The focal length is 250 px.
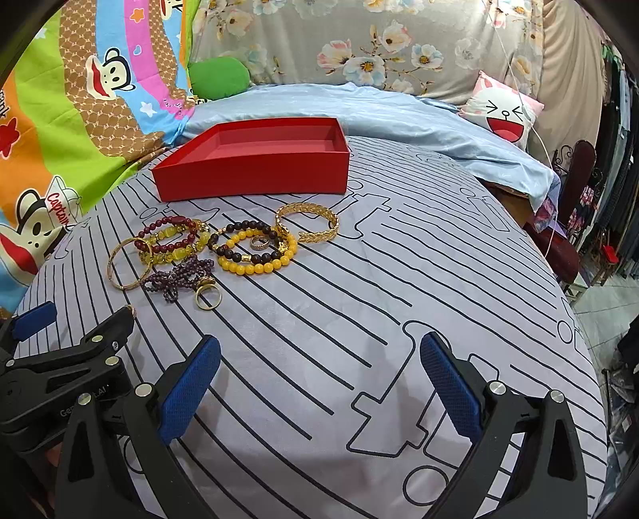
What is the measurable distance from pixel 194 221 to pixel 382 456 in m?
0.249

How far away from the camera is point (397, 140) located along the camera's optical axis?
535mm

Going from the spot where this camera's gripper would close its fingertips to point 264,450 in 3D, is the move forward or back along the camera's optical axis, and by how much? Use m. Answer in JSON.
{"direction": "back", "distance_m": 0.031}

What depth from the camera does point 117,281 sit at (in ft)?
0.575

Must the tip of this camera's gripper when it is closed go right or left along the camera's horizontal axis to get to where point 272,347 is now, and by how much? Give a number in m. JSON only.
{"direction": "left", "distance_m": 0.031}

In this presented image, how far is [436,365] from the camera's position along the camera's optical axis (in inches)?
3.71

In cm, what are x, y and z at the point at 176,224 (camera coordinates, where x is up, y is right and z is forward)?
(4.5, -15.1, 22.4)

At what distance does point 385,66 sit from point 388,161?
42.02 inches

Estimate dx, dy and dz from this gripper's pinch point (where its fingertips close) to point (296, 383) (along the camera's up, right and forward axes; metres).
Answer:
(-0.028, -0.015, -0.001)

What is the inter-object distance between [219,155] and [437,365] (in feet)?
1.463

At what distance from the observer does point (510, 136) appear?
2.480 ft

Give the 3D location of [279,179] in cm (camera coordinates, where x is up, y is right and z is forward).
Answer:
(9.8, -4.5, 25.7)

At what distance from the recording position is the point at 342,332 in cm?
15.3

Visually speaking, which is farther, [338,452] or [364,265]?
[364,265]

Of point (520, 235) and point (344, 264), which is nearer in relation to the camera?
point (344, 264)

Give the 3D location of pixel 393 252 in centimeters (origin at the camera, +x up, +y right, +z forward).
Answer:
(1.4, 6.3, 20.8)

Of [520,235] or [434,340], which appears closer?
[434,340]

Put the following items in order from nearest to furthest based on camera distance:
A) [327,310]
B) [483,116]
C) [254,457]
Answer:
[254,457] < [327,310] < [483,116]

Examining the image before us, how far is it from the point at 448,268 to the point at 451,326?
2.41 inches

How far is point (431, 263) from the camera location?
0.650 feet

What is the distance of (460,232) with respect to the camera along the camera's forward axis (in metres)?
0.232

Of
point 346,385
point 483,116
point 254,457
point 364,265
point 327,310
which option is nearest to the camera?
point 254,457

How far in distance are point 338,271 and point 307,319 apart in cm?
5.0

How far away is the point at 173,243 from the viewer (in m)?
0.213

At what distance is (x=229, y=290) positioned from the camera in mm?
176

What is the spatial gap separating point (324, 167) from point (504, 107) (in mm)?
1152

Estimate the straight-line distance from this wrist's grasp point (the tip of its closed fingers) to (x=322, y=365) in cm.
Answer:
2.1
